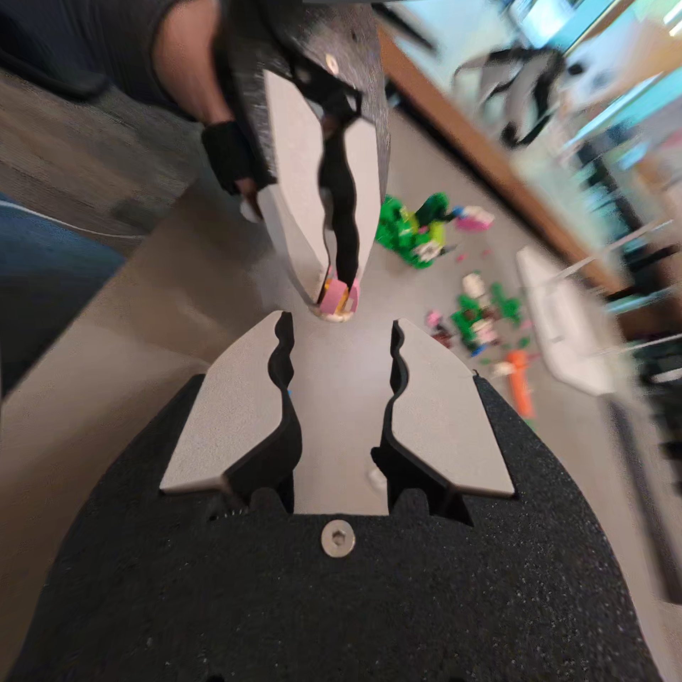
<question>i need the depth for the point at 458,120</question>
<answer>42.1 cm.</answer>
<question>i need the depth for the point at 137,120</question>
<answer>101.0 cm.</answer>
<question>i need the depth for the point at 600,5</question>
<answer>369.0 cm.</answer>
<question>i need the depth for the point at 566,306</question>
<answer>47.1 cm.</answer>
